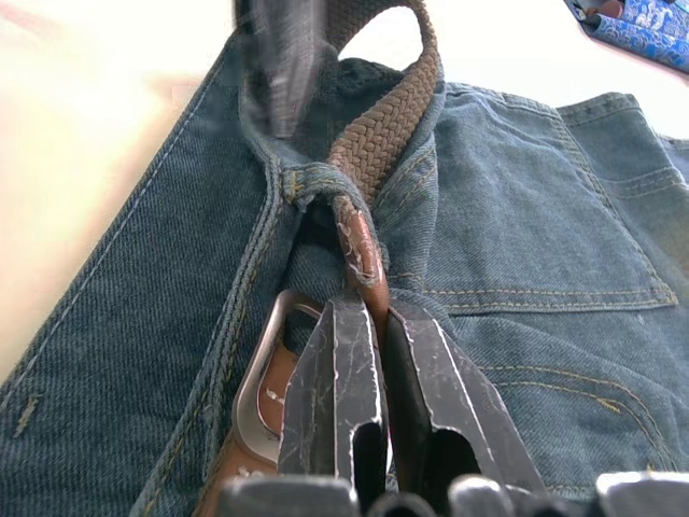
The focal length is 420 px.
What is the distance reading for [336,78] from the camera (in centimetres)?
18.6

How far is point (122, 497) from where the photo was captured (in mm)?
93

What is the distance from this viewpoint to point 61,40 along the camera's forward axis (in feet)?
0.636

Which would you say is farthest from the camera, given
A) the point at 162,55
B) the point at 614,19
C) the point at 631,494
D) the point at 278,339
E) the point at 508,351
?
the point at 614,19

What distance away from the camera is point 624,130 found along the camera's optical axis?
290 millimetres

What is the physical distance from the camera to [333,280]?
0.372 feet

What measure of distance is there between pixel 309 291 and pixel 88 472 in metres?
0.065

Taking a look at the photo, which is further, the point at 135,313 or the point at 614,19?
the point at 614,19

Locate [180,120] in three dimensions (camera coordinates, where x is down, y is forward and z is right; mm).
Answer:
(-54, 163, -63)

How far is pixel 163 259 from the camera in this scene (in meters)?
0.127

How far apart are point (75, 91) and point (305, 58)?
0.354 ft

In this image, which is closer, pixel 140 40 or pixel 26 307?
pixel 26 307

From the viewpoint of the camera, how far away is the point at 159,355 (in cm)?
11.1

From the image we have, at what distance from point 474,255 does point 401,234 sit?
0.043 m

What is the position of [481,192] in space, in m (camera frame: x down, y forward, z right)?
(-0.031, 0.196, 0.064)

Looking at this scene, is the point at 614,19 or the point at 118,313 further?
the point at 614,19

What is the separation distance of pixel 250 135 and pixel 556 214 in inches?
6.26

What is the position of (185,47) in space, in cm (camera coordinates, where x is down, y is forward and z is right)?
(-11.2, 22.1, -8.3)

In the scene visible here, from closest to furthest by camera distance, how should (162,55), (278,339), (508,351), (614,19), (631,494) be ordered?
1. (631,494)
2. (278,339)
3. (508,351)
4. (162,55)
5. (614,19)

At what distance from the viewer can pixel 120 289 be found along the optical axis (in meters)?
0.118

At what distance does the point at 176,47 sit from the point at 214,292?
0.160m

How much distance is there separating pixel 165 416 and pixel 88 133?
0.124 metres

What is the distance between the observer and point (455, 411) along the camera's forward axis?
6.1cm
